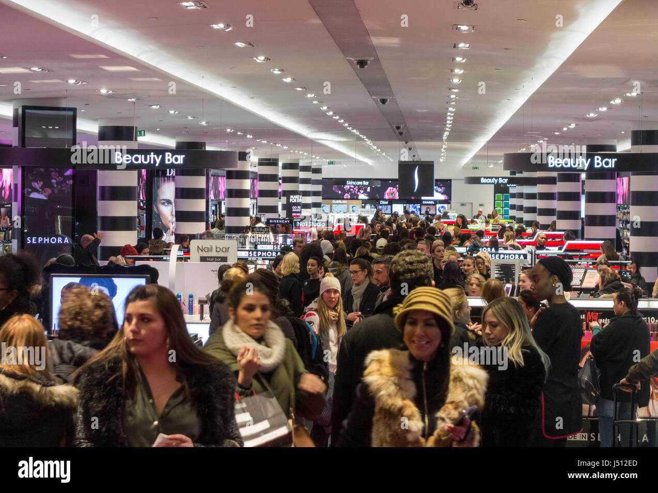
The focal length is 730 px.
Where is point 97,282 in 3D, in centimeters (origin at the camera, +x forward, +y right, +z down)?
(527, -167, 26)

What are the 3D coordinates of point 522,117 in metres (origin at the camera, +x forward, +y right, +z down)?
(15.33, 4.06, -2.72)

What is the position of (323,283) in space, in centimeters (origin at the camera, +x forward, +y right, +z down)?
(557, -4, 28)

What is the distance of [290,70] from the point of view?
10.6 metres

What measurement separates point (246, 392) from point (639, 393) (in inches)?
141

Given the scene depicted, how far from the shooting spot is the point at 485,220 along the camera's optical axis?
36670 millimetres

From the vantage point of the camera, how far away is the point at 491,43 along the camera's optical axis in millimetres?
8464

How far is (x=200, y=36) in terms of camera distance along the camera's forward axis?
836 cm

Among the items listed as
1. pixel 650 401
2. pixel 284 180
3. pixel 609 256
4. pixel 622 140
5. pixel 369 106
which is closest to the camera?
pixel 650 401

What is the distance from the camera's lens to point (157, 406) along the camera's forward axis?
2.47 metres

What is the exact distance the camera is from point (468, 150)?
1185 inches

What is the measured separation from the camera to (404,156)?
3121cm

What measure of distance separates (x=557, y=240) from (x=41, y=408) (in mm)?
17642

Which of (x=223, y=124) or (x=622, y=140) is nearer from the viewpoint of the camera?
(x=223, y=124)

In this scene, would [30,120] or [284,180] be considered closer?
[30,120]

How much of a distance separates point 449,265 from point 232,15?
11.2 feet

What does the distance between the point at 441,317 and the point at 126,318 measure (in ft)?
3.69

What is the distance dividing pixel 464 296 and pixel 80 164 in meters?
7.36

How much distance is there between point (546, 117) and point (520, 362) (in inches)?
517

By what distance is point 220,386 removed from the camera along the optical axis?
2490 millimetres

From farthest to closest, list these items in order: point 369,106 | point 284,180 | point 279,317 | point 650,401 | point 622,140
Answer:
point 284,180, point 622,140, point 369,106, point 650,401, point 279,317

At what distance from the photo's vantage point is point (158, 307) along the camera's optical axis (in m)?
2.56

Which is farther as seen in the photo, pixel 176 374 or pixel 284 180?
pixel 284 180
